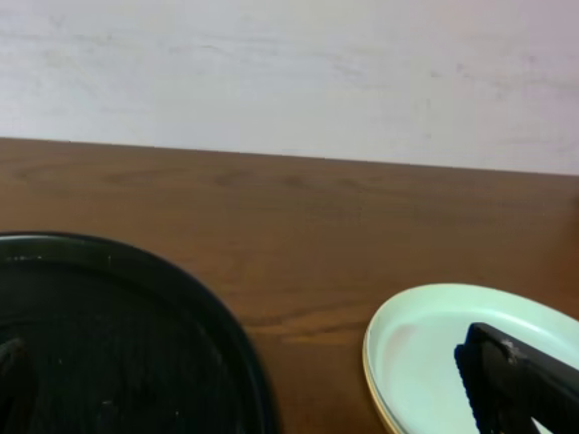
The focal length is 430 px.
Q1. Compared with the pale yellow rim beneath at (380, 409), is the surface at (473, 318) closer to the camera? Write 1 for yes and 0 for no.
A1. 0

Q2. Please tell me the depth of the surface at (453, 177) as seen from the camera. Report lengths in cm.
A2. 65.3cm.

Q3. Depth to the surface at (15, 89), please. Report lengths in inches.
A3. 20.3in.

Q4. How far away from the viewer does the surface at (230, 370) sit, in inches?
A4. 11.3in.

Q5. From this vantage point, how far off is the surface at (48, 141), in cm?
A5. 55.6cm.

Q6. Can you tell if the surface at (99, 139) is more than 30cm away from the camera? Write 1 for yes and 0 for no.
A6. 1

